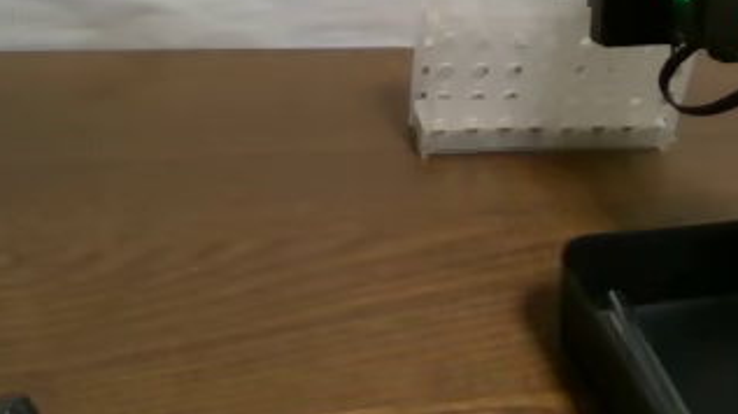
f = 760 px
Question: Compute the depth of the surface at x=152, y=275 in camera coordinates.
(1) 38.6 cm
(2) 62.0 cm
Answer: 1

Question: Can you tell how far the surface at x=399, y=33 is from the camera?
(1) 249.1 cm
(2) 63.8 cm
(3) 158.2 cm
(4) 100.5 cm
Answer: 2

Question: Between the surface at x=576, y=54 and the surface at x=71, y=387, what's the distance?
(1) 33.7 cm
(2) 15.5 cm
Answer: 1

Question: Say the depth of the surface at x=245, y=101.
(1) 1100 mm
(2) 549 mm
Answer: 2

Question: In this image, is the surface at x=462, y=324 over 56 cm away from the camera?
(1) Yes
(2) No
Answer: 2

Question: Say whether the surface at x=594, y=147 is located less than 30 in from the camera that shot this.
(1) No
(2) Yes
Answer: 2

